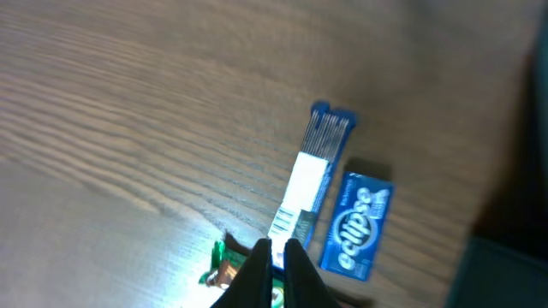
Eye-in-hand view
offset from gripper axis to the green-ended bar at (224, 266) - 4 cm left and 11 cm down.
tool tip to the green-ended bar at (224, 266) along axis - 9 cm.
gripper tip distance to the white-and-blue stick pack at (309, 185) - 12 cm.
